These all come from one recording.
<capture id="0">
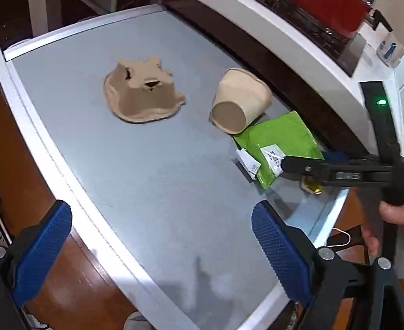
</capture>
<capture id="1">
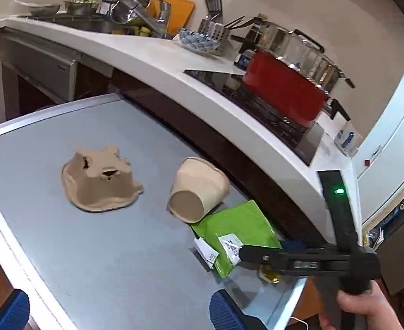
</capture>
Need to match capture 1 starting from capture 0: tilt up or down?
up
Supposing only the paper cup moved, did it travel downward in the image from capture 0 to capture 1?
yes
